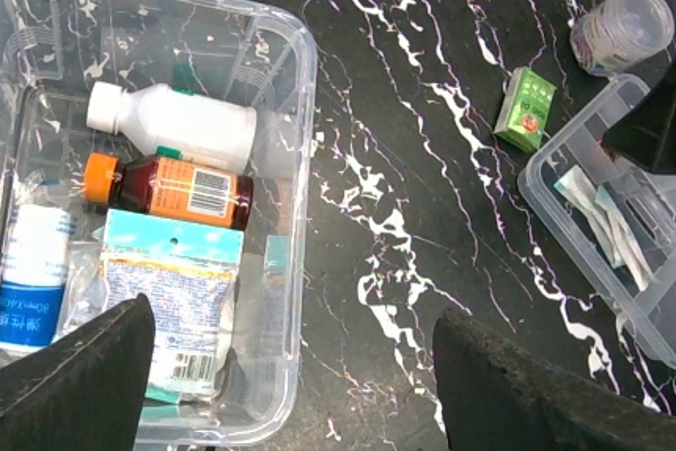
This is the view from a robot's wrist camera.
how much do we shift the wrist sideways to center the fingers on the blue-and-white bottle located at (25,285)
(Unit: inches) Answer in a sentence.
Compared with the fingertips, the blue-and-white bottle located at (25,285) sits off to the side by 5.8 in left.
To grab the white bottle located at (175,121), do I steer left or right? Answer in a sentence.
Compared with the jaws, the white bottle located at (175,121) is off to the left.
Is the printed packet within a radius of 4.1 in around the gripper fingertips?
no
With a tolerance of 1.4 in, is the gripper pointed at the kit?
no
my fingertips and the orange cap: how far apart? (Unit: inches) Answer in a sentence.
The separation between the fingertips and the orange cap measures 9.6 in.
